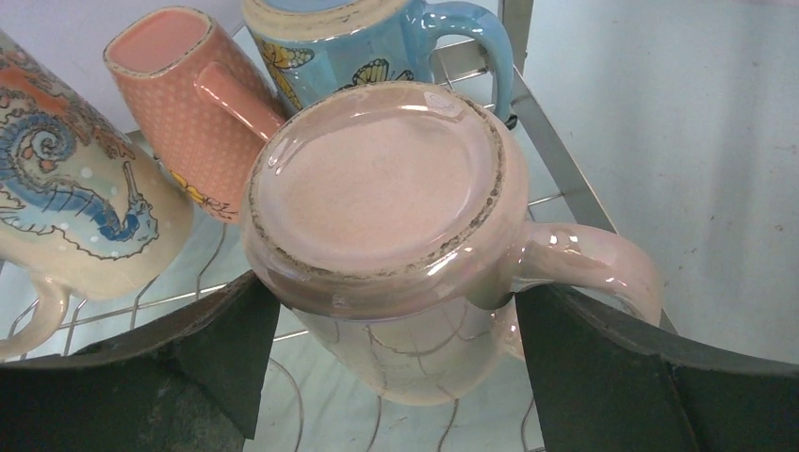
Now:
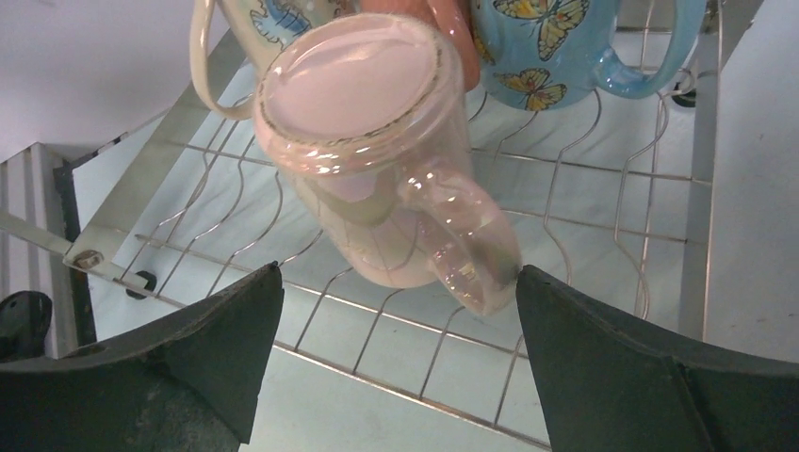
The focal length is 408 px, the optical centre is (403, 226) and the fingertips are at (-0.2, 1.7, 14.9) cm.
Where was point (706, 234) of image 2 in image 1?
[611, 228]
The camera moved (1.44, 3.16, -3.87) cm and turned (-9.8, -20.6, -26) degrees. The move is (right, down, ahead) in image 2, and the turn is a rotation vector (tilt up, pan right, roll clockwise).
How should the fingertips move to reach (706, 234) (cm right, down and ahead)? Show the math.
Match in image 1: (611, 228)
Lens distortion: small
With the camera's turn undone = (611, 228) rotated by (9.8, 20.6, 26) degrees = (827, 308)
Parallax in x = 827 - 706 = 121 px
Pixels from centre = 827 - 403 = 424 px
Depth = (focal length * move right - pixels from centre * move ahead) / parallax = (408 * 1.44 - 424 * (-3.87)) / 121 = (587.52 - (-1640.88)) / 121 = 2228.4 / 121 = 18.4 cm
Right of the camera ~ 13.9 cm
Down from the camera ~ 0.4 cm
Offset = (right, down, depth) - fingertips = (13.9, 0.4, 18.4) - (-0.2, 1.7, 14.9) = (14.1, -1.3, 3.5) cm
Would the fingertips close on that exact spot? no
